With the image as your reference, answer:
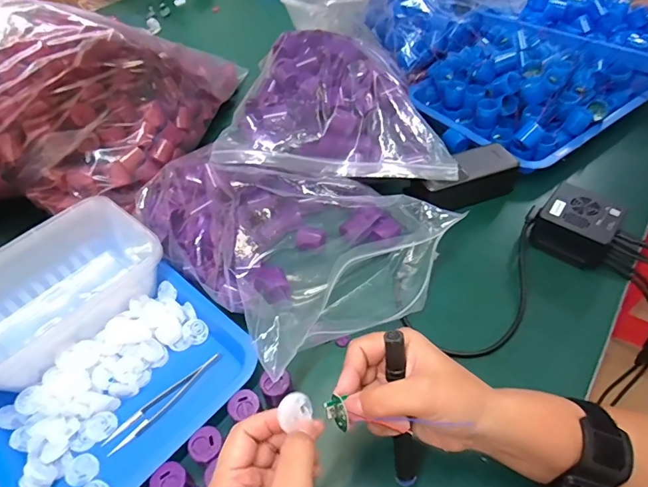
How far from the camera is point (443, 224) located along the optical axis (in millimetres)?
497

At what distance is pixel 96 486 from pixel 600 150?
75.1 centimetres

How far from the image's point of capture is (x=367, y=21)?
0.809 meters

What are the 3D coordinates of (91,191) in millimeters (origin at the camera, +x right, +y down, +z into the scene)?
(-289, -64, 550)

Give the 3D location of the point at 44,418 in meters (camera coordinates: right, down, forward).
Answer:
(-0.263, 0.164, 0.416)

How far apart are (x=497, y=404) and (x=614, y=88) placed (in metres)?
0.633

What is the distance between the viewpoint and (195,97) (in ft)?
2.177

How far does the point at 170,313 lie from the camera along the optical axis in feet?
1.530

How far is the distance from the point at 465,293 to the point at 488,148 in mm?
199

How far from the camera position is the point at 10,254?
19.03 inches

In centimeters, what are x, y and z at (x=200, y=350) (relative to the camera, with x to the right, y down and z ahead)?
(-12.9, 11.2, 46.3)

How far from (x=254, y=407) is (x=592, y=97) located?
63.5cm

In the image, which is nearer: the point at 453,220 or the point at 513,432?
the point at 513,432

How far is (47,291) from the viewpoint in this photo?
51.2 cm

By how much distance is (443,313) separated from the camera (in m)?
0.495

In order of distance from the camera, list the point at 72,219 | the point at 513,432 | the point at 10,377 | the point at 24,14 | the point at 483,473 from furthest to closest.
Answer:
1. the point at 24,14
2. the point at 72,219
3. the point at 10,377
4. the point at 483,473
5. the point at 513,432

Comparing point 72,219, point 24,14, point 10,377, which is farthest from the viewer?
point 24,14

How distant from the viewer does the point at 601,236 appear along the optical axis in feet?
1.580

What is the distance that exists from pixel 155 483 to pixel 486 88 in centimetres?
64.4

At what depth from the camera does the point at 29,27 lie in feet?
1.788

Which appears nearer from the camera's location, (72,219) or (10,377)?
(10,377)

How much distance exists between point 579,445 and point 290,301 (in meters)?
0.288

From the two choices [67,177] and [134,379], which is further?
[67,177]
